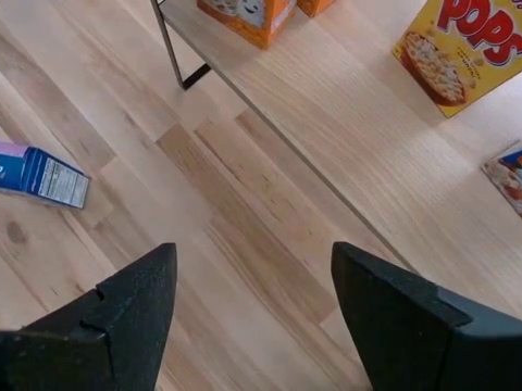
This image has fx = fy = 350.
<question>Would taping a card over the right half of the image leave the blue box at column 2, row 166 mostly uncovered?</question>
<answer>yes</answer>
<question>To remove the cereal box at column 473, row 41 from the shot by discarding one half, right or left, which half goes?</question>
<answer>right</answer>
